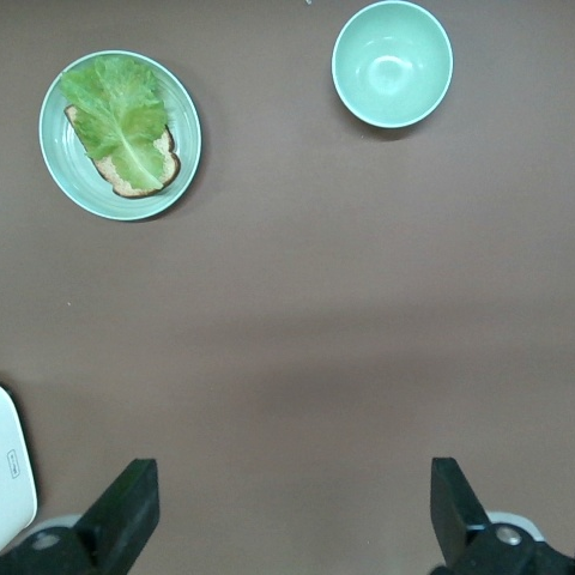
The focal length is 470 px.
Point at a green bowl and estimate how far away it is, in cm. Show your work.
Location: (391, 56)
Opposite edges: (332, 64), (452, 64)
Apparent span = 452 − 332 = 120 px
Actual span ≈ 13.5 cm
Depth = focal length × actual span ÷ apparent span = 470 × 13.5 ÷ 120 = 52.9 cm
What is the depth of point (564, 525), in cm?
66.2
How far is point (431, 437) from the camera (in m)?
0.644
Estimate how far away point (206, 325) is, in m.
0.624
